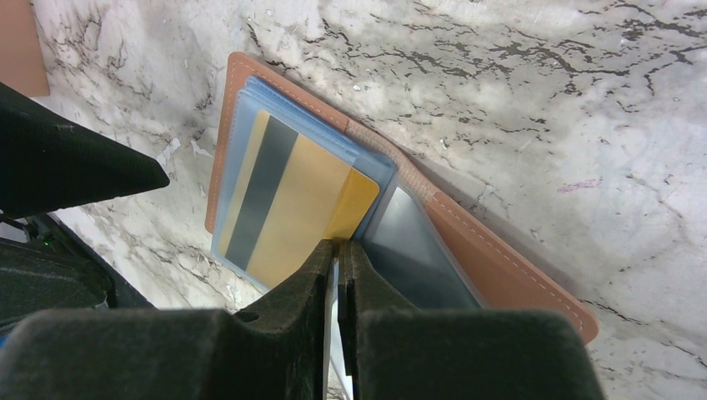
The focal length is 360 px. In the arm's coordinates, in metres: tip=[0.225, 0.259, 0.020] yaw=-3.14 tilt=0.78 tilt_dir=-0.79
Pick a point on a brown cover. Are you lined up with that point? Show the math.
Brown cover: pixel (513, 287)
Going straight down, the gripper lands at: (352, 239)
Gap right in the image ≈ 0.067 m
Gap up in the image ≈ 0.002 m
Image right, in the arm's axes = (cos(yaw), sin(yaw)) = (cos(-3.14), sin(-3.14)) = (-1.000, -0.002)
Image up, in the arm's axes = (-sin(yaw), cos(yaw)) = (0.002, -1.000)
Move = gap right × image right + gap up × image up = 0.067 × (-1.000, -0.002) + 0.002 × (0.002, -1.000) = (-0.067, -0.002) m
Goal = tip + move = (0.225, 0.259) + (-0.067, -0.002) = (0.158, 0.257) m
Distance to move = √((-0.067)² + (-0.002)²) = 0.067 m
Lined up (within 0.02 m)? 0.067 ≥ 0.02, so no
